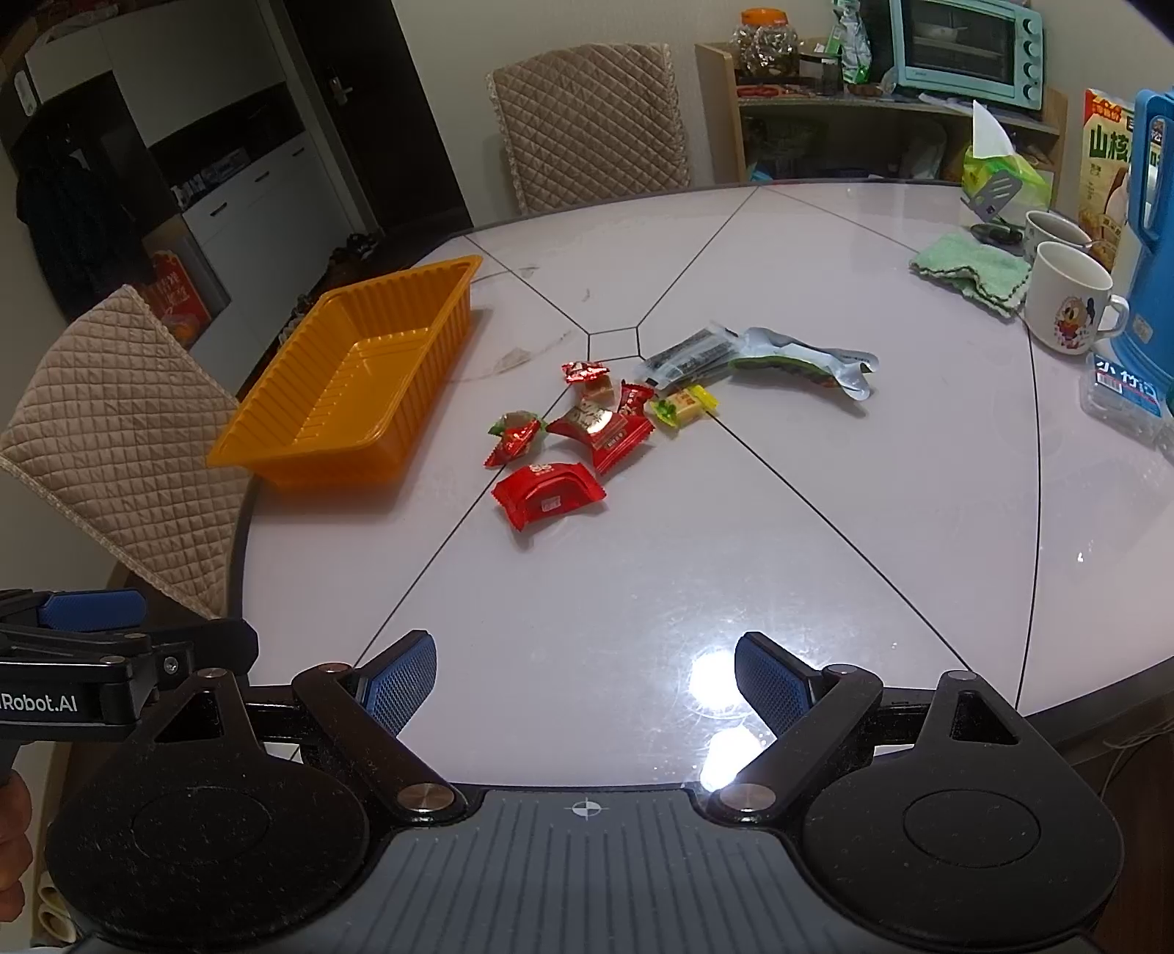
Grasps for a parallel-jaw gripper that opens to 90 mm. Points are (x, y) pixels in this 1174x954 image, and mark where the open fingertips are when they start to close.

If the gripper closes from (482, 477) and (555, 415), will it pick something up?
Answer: Yes

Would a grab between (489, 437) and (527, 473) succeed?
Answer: Yes

